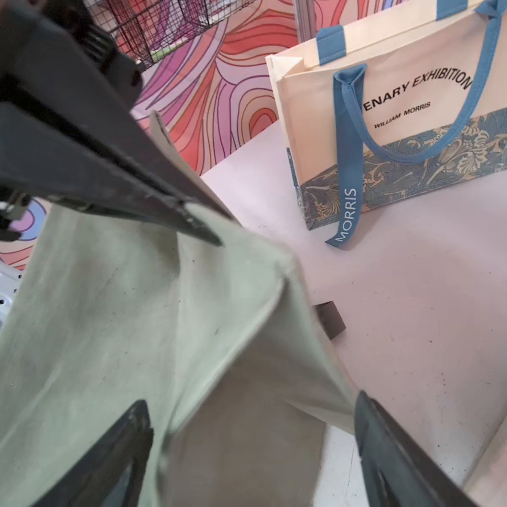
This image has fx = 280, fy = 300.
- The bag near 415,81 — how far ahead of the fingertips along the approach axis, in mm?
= 378
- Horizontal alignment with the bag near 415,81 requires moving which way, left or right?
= right
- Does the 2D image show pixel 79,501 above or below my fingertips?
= below
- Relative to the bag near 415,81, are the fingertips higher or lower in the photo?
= lower
